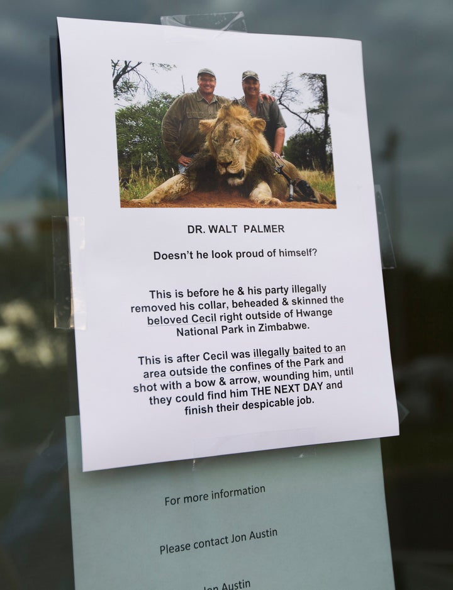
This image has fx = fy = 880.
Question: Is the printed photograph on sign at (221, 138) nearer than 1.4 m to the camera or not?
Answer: yes

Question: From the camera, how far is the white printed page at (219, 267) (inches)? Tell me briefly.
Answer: From the viewpoint of this photo, the white printed page at (219, 267) is 22.7 in away.

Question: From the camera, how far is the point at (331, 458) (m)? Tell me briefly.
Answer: The depth of the point at (331, 458) is 0.595 m.

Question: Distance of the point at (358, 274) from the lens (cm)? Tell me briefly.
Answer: Measured from the camera, the point at (358, 274) is 60.5 cm away.

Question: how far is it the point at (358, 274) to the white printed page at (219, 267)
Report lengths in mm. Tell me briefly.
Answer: The distance from the point at (358, 274) to the white printed page at (219, 267) is 100 mm.

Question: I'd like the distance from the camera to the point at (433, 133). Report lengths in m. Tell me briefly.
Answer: The z-distance from the camera to the point at (433, 133) is 0.654 m.

